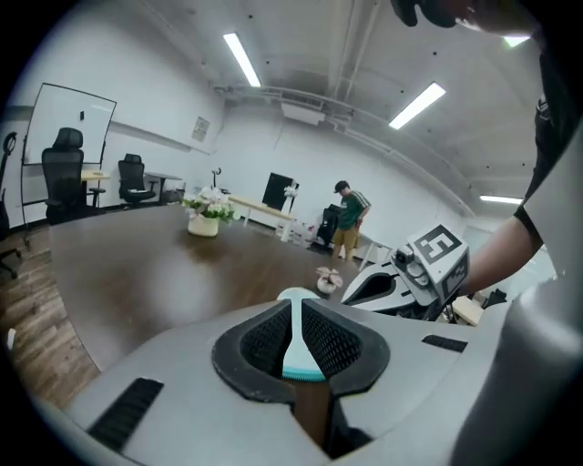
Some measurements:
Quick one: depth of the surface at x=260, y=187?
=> 344.1 cm
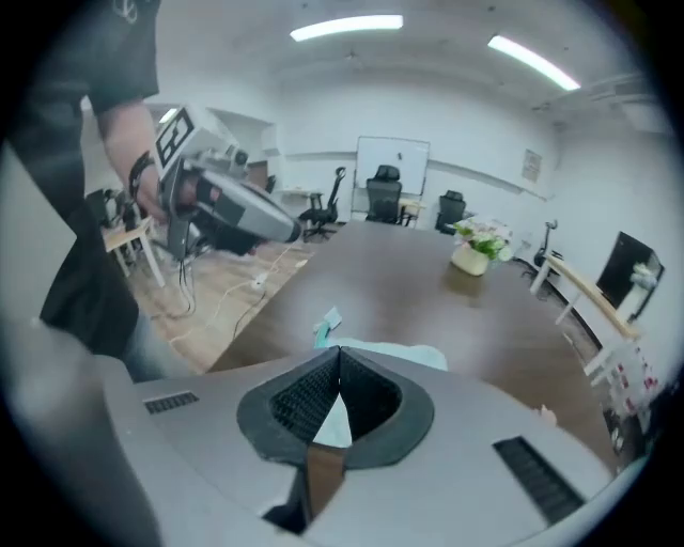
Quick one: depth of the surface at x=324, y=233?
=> 279.0 cm
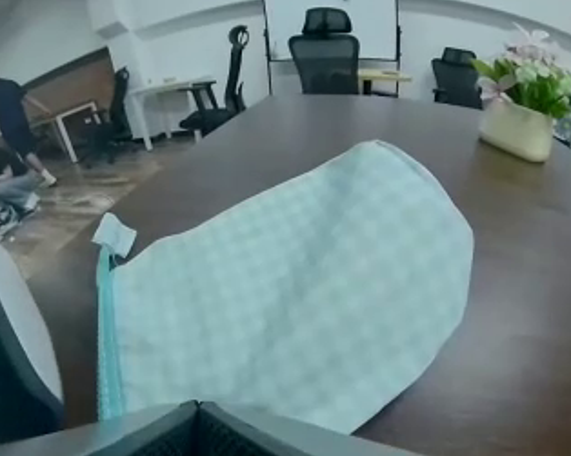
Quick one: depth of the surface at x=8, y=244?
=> 163.4 cm
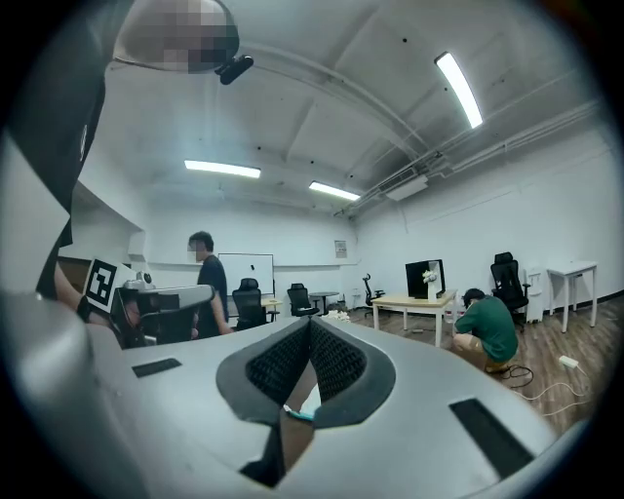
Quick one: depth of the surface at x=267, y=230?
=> 362.3 cm
